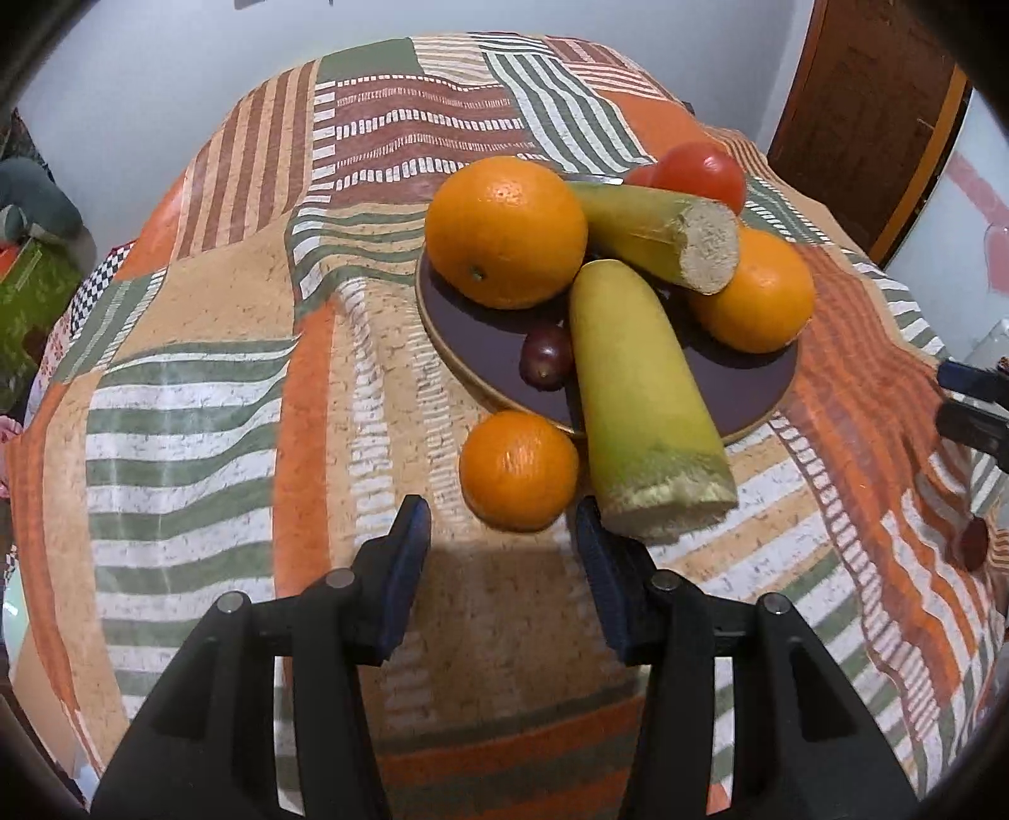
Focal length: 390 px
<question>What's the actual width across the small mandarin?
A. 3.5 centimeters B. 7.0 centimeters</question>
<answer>A</answer>
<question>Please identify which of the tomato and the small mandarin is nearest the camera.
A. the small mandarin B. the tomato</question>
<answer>A</answer>
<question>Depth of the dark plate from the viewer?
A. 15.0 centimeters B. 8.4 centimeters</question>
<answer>A</answer>
